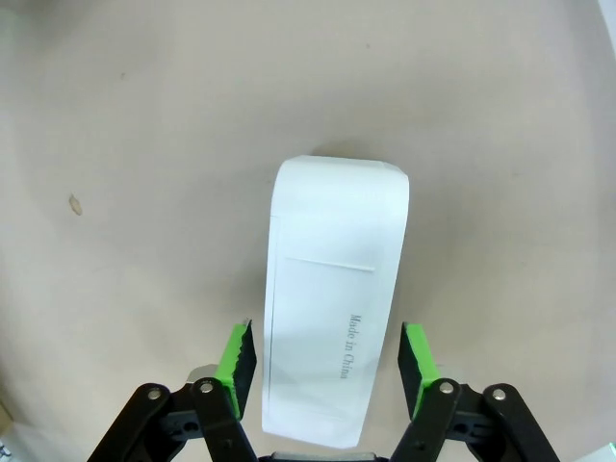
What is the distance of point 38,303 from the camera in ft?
0.817

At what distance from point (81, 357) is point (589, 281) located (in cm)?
40.4

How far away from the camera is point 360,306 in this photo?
12.1cm

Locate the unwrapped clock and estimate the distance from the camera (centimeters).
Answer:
[334, 317], 12.3 centimeters

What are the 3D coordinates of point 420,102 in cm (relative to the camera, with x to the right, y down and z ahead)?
(5.7, -7.0, 16.3)

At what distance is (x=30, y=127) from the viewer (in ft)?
0.659

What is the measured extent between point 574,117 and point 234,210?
0.673 ft

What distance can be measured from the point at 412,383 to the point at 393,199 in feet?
0.213

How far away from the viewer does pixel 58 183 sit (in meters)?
0.210

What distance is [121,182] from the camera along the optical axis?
0.201m

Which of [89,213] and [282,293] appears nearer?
[282,293]

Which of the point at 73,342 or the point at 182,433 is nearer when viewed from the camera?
the point at 182,433

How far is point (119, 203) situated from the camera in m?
0.205

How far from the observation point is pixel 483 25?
144 millimetres

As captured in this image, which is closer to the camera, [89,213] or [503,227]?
[503,227]

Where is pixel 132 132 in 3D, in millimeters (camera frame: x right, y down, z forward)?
(-109, -66, 190)

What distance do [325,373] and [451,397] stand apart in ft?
0.181

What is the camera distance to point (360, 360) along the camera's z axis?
127 millimetres
